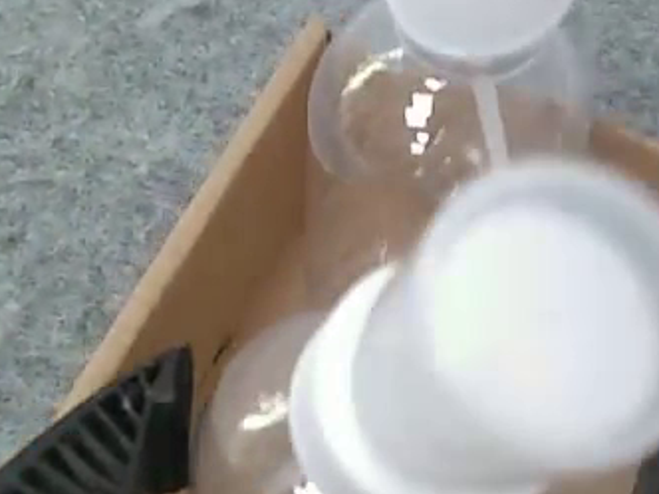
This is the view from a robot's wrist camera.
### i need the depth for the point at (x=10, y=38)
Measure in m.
The camera is 0.254 m from the point at (x=10, y=38).

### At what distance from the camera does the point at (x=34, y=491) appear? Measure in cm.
About 9.9 cm from the camera.

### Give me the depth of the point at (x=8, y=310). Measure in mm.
The camera is 216 mm from the point at (x=8, y=310).

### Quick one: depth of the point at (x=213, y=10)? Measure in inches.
The camera is 10.3 in from the point at (x=213, y=10).

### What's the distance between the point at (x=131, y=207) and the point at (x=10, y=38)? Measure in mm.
Roughly 68 mm.

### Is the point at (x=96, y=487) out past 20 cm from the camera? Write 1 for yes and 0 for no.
0

